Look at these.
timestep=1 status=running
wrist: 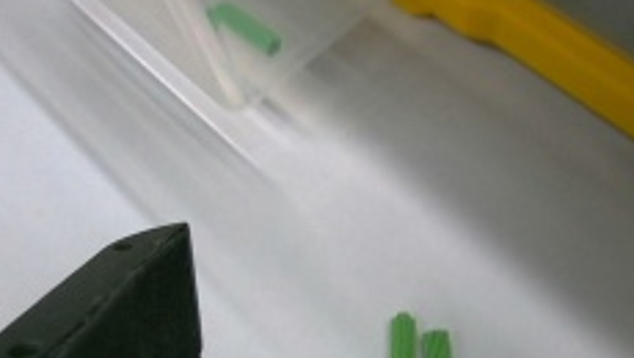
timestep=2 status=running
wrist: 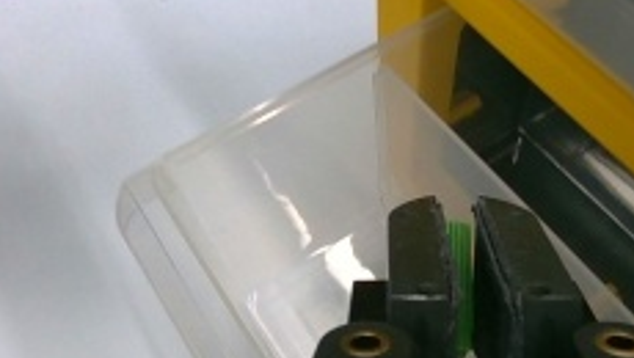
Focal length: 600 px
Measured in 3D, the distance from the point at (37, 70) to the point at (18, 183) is 70mm.
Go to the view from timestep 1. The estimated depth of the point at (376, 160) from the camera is 188mm.
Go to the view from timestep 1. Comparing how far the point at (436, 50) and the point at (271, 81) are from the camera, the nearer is the point at (271, 81).
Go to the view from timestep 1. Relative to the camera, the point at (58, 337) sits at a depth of 67mm.
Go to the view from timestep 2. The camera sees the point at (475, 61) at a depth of 196mm.
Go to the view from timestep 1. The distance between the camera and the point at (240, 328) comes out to 167mm.
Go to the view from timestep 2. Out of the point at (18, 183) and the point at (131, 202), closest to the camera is the point at (131, 202).
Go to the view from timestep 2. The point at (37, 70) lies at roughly 326mm from the camera.
